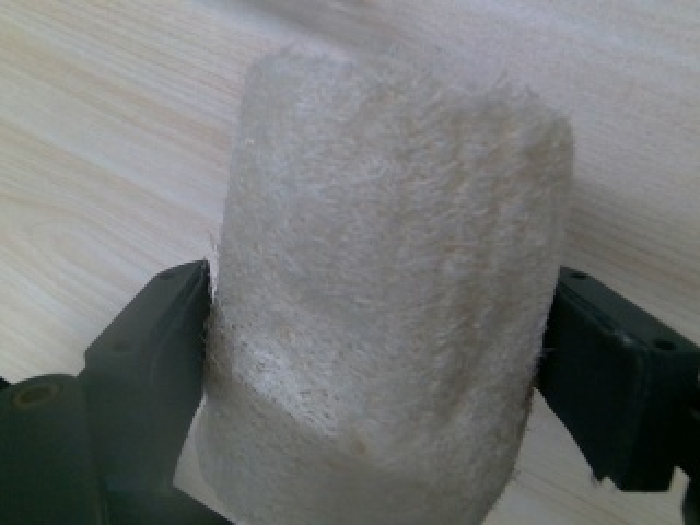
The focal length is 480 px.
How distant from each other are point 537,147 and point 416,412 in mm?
42

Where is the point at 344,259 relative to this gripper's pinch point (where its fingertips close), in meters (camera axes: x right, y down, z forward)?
(-0.003, -0.007, -0.046)

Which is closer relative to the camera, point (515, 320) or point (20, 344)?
point (515, 320)

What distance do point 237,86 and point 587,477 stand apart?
157 mm

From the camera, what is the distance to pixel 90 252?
6.65 inches

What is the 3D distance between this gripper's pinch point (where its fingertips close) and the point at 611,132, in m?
0.074

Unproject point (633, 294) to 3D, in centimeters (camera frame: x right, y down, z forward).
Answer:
(7.5, 0.8, 13.0)

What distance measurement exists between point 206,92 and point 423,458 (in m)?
0.122

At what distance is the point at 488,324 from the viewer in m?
0.072

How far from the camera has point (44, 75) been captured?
0.513 ft

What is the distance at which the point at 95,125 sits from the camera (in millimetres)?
156

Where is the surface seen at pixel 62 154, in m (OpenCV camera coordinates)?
(-0.102, -0.038, 0.162)

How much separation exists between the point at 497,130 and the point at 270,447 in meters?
0.059

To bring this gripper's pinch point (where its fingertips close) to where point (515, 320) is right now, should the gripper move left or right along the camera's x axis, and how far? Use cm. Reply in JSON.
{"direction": "right", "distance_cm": 2.3}

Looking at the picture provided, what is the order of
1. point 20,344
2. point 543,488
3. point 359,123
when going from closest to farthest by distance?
point 359,123
point 543,488
point 20,344

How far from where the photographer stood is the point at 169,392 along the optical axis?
0.238ft

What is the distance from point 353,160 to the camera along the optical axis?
0.064 meters

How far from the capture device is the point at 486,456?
0.078 metres

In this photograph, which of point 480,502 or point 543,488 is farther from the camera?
point 543,488

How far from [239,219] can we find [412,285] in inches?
1.12

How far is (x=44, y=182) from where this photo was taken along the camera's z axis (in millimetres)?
167

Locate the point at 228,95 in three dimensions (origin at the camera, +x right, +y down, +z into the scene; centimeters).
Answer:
(-3.7, -5.1, 14.3)

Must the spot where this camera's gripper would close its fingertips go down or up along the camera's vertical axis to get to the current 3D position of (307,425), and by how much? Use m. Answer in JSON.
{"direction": "down", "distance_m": 0.019}

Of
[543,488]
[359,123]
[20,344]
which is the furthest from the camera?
[20,344]

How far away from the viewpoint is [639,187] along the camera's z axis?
0.404 feet

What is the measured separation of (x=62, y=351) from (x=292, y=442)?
0.152m

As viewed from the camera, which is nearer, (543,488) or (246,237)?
(246,237)
